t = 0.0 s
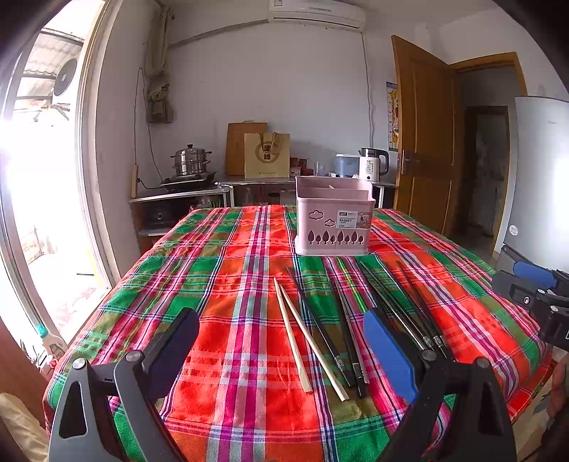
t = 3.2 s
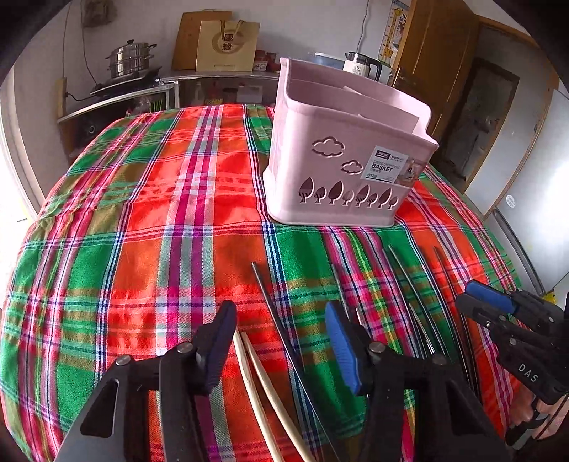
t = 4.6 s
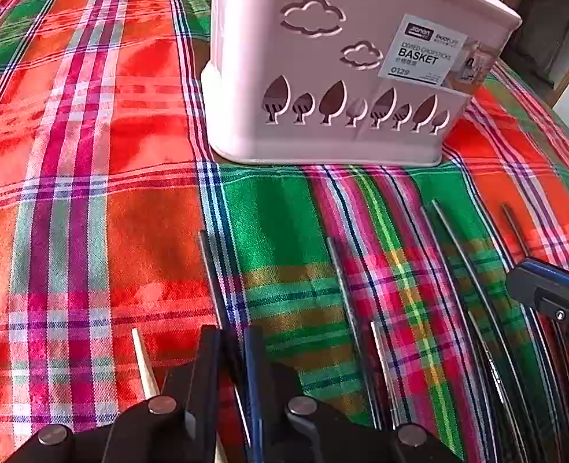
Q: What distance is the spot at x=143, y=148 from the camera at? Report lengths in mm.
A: 162 millimetres.
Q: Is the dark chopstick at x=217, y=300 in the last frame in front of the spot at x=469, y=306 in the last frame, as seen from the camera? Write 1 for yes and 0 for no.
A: 1
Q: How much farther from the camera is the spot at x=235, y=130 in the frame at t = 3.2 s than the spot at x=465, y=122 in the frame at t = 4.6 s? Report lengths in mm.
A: 77 millimetres.
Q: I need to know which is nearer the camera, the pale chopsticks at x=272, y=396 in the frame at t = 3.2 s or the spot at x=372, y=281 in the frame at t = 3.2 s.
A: The pale chopsticks at x=272, y=396 in the frame at t = 3.2 s.
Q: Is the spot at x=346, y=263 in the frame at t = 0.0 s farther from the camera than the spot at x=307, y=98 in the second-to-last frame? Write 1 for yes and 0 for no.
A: 1
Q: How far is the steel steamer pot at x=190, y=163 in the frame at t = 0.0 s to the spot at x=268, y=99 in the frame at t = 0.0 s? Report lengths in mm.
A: 813 millimetres.
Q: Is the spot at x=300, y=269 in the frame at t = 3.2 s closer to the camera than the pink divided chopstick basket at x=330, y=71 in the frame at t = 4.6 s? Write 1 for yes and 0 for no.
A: 0
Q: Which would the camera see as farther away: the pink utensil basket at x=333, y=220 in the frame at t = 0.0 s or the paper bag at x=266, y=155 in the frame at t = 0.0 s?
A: The paper bag.
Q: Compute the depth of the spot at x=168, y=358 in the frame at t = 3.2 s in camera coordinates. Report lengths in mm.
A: 65 millimetres.
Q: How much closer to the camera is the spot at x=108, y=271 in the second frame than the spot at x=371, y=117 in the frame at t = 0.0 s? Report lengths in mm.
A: 1390 millimetres.
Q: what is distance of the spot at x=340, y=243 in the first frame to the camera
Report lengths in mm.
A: 406 millimetres.
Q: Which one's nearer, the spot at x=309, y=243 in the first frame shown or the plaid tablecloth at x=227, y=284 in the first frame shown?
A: The plaid tablecloth at x=227, y=284 in the first frame shown.
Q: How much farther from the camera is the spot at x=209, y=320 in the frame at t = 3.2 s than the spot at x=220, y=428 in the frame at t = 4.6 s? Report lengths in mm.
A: 25 millimetres.
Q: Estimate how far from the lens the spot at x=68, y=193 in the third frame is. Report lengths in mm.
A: 139 millimetres.
